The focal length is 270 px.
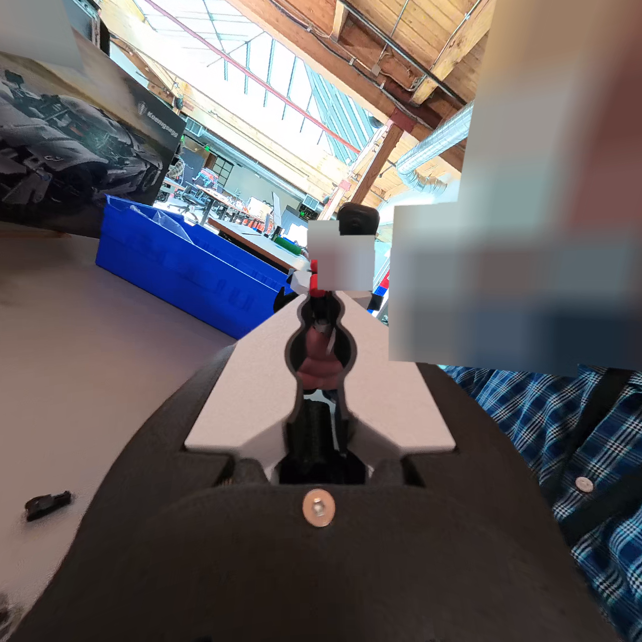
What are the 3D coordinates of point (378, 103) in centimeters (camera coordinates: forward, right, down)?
(359.9, 76.6, -291.1)

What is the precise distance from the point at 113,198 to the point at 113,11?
24.599ft

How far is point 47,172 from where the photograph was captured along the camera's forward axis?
0.378m

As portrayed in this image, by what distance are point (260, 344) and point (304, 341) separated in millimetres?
19

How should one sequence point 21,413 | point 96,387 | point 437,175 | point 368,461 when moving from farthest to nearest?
point 437,175 → point 96,387 → point 21,413 → point 368,461

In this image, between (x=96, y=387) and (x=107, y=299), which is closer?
(x=96, y=387)

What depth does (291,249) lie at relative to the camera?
2.817 m

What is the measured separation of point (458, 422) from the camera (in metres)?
0.069

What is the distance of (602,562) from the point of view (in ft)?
0.575

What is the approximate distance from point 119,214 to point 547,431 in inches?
22.04

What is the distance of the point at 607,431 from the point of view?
207mm

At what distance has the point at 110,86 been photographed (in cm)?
38.4

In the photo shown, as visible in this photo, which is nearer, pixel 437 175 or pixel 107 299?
pixel 107 299

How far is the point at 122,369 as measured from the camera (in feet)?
0.823

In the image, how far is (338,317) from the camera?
110 millimetres

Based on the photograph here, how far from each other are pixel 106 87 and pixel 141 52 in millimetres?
7013

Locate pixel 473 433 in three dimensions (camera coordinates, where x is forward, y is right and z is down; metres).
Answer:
(0.066, 0.037, 0.028)

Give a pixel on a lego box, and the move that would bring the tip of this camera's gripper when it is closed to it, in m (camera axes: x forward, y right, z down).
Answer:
(70, 156), offset (0.238, -0.363, -0.222)

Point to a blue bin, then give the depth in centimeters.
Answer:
[191, 267], 39.1 centimeters
